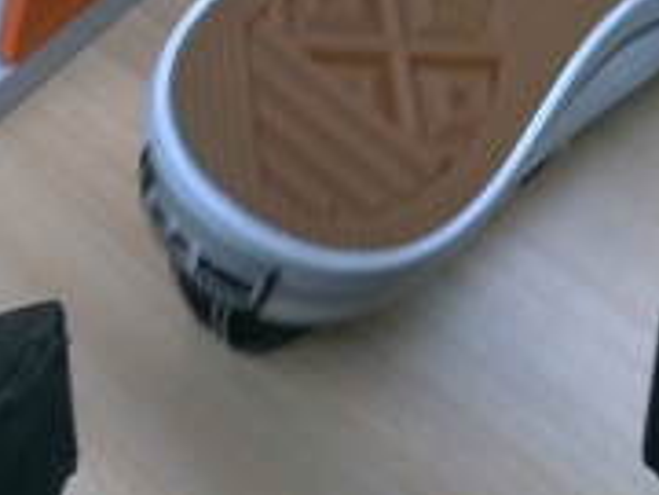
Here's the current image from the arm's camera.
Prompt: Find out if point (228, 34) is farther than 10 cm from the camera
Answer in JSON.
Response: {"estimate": true}

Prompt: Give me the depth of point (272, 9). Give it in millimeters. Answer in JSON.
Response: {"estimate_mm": 155}

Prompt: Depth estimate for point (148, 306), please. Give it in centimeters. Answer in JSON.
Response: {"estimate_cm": 21.0}

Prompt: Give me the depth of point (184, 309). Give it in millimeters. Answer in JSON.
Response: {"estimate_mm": 210}

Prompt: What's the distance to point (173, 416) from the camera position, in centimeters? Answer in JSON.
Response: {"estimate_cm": 19.9}

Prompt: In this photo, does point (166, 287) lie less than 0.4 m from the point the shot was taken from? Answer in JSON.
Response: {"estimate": true}

